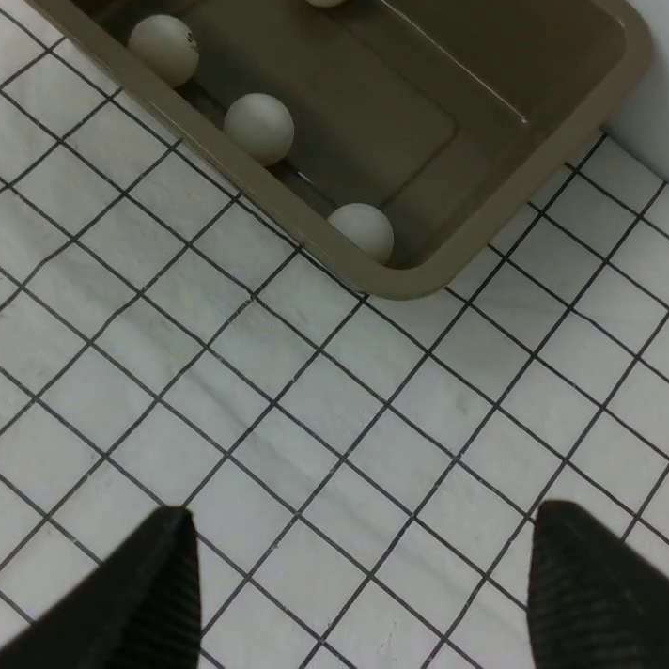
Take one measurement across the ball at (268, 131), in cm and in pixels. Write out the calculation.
True span ≈ 4.0 cm
Edge pixels: (234, 101), (289, 150)
Span in the image = sqrt((289 - 234)^2 + (150 - 101)^2) = 74 px
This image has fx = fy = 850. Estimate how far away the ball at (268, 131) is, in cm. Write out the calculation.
Depth = focal length * true span / span in the image = 850 * 4.0 / 74 = 45.9 cm
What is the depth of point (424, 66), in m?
0.540
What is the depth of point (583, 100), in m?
0.465
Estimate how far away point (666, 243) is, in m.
0.525
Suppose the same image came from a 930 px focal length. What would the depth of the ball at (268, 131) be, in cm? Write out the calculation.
Depth = focal length * true span / span in the image = 930 * 4.0 / 74 = 50.3 cm
